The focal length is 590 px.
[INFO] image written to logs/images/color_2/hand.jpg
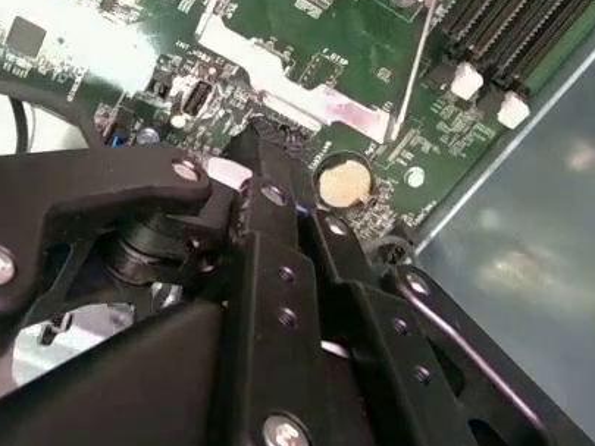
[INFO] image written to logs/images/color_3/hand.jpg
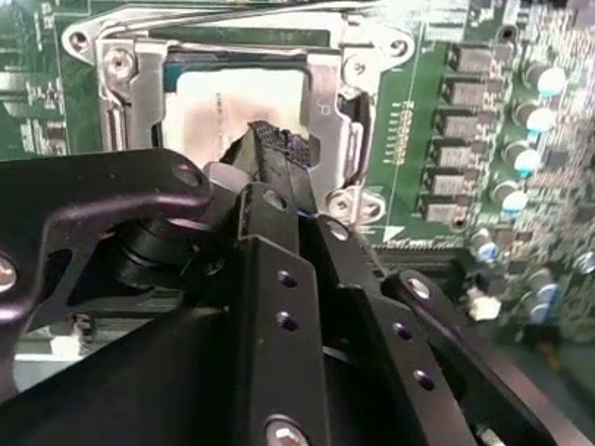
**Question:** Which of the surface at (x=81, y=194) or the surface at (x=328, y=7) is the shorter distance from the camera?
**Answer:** The surface at (x=81, y=194).

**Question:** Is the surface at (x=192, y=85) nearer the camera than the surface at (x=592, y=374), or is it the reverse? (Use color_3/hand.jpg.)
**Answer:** The surface at (x=192, y=85).

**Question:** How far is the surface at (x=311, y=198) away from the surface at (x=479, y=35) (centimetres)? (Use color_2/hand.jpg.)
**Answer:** 9.8 cm.

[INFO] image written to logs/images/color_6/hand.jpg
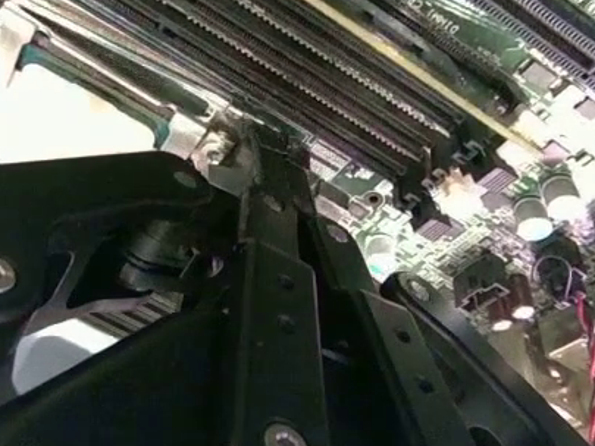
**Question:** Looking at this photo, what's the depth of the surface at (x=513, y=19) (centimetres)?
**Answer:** 11.7 cm.

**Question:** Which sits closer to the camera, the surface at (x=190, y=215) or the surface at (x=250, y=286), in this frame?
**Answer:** The surface at (x=250, y=286).

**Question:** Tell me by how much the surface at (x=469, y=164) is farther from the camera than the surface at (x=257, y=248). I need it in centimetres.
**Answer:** 4.3 cm.

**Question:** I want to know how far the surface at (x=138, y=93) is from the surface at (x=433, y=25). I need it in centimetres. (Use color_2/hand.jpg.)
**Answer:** 10.2 cm.

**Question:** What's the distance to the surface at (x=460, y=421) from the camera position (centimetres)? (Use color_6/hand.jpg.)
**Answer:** 8.3 cm.

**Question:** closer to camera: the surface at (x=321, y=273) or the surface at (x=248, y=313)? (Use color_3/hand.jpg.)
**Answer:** The surface at (x=248, y=313).

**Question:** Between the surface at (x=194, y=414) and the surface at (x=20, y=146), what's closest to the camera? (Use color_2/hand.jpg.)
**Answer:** The surface at (x=194, y=414).

